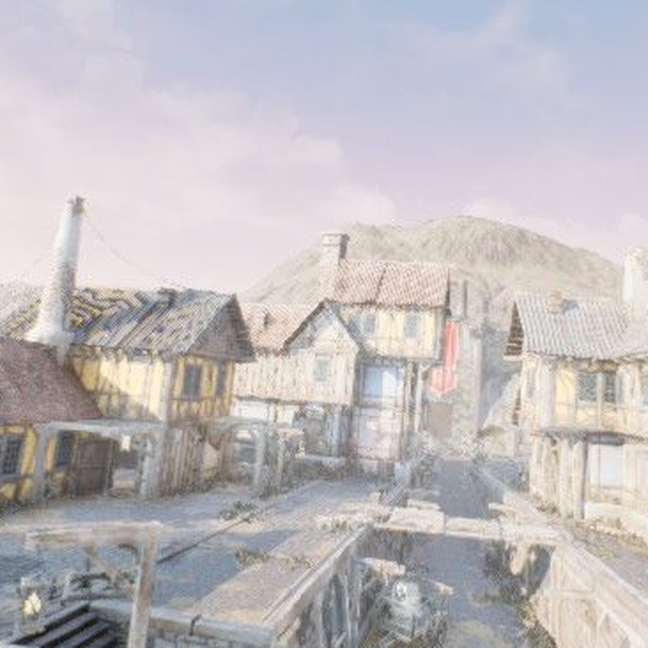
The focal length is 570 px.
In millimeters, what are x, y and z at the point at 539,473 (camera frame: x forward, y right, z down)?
(29862, 11749, 8159)

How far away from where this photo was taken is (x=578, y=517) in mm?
23024

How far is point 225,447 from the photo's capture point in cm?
2946

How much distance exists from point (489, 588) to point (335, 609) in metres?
10.9

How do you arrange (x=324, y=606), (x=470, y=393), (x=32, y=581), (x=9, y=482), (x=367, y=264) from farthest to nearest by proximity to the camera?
(x=470, y=393) > (x=367, y=264) > (x=9, y=482) > (x=324, y=606) > (x=32, y=581)

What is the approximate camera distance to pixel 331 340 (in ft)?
110

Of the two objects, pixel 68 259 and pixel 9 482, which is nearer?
pixel 9 482

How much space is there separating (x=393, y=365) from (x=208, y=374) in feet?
36.7

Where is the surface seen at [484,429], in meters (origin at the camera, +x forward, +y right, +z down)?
(65.19, 19.01, 12.45)

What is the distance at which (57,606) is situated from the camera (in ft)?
41.6

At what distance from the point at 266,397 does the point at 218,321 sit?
987cm

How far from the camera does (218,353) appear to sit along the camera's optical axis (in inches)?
1073

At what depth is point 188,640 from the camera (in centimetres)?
1236

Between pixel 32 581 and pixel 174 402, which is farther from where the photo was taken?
pixel 174 402

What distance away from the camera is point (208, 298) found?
27.0 m

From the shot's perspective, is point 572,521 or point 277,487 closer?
point 572,521

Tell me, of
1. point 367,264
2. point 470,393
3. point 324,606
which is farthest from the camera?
point 470,393

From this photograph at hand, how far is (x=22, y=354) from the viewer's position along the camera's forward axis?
23187 millimetres

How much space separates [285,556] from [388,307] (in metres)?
18.6

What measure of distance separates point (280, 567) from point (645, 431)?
45.6 ft

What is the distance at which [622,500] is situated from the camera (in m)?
22.8

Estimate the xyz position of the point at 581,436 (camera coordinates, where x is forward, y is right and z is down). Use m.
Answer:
(23.38, 11.12, 4.87)

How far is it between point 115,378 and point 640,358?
21154 mm
